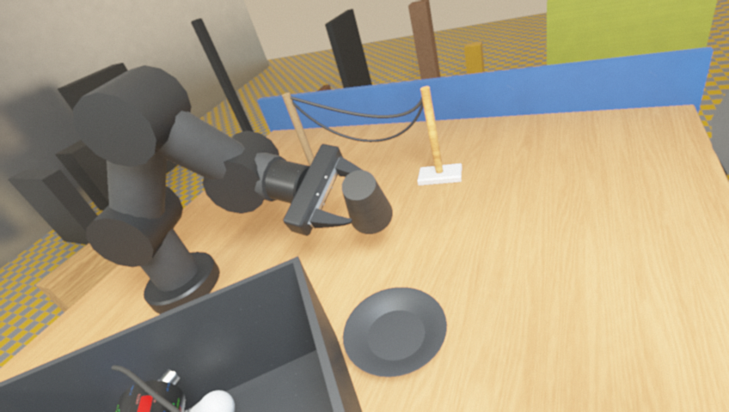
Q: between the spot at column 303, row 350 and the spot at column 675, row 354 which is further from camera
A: As for the spot at column 303, row 350 and the spot at column 675, row 354, the farther away is the spot at column 303, row 350.
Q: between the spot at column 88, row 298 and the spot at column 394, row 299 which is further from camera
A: As for the spot at column 88, row 298 and the spot at column 394, row 299, the farther away is the spot at column 88, row 298.
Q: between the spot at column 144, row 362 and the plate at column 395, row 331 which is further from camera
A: As for the spot at column 144, row 362 and the plate at column 395, row 331, the farther away is the plate at column 395, row 331.
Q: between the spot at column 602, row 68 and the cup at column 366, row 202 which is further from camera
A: As for the spot at column 602, row 68 and the cup at column 366, row 202, the farther away is the spot at column 602, row 68.
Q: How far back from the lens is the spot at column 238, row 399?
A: The spot at column 238, row 399 is at a depth of 54.6 cm.
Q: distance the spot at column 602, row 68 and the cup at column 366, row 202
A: The spot at column 602, row 68 and the cup at column 366, row 202 are 66.4 cm apart.
